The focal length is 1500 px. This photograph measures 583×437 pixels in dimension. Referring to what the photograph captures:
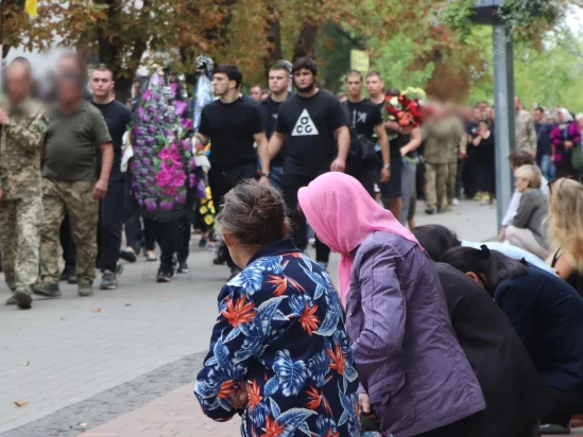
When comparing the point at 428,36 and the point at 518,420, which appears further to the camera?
the point at 428,36

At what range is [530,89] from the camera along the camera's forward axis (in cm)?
6402

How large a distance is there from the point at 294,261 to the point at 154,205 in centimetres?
1048

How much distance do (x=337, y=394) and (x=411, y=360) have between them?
0.80m

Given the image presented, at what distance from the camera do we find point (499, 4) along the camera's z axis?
1350cm

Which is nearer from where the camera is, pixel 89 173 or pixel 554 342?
pixel 554 342

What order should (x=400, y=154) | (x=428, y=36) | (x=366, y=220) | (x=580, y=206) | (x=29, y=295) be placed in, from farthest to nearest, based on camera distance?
1. (x=428, y=36)
2. (x=400, y=154)
3. (x=29, y=295)
4. (x=580, y=206)
5. (x=366, y=220)

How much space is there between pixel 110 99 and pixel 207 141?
3.41 ft

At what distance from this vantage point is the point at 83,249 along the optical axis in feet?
45.5

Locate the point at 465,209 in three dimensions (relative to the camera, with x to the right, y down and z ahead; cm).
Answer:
(329, -17, 2828)

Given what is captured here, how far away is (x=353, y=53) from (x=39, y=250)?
1286cm

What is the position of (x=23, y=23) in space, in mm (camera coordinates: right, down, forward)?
(-3747, -2729, 21017)

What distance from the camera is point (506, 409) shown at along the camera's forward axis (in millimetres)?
5752

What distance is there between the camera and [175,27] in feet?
78.0

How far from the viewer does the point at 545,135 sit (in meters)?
30.5

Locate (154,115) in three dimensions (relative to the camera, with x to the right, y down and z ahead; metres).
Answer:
(-1.36, -1.03, 14.85)

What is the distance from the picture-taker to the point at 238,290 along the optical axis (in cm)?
419

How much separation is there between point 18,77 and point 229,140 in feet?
8.02

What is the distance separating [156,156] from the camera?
14.8 metres

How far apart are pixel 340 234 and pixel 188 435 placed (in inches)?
112

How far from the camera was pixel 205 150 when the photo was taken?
15.5 meters

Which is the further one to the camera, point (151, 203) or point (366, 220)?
point (151, 203)

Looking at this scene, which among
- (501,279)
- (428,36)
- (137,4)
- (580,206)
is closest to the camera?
(501,279)
